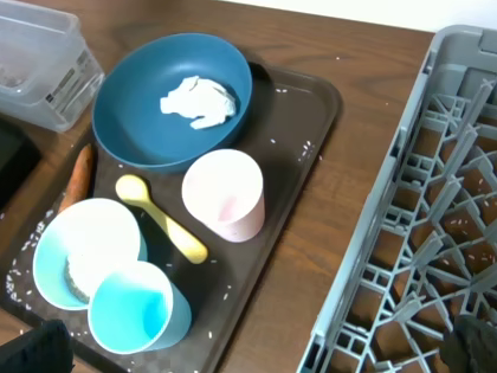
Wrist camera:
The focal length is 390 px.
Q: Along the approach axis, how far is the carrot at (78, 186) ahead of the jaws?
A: 36.5 cm
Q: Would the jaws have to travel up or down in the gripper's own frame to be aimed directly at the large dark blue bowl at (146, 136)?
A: Down
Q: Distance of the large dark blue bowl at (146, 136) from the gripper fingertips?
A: 44.9 cm
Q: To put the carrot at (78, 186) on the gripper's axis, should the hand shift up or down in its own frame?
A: Down
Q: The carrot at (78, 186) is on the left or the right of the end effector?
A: Left
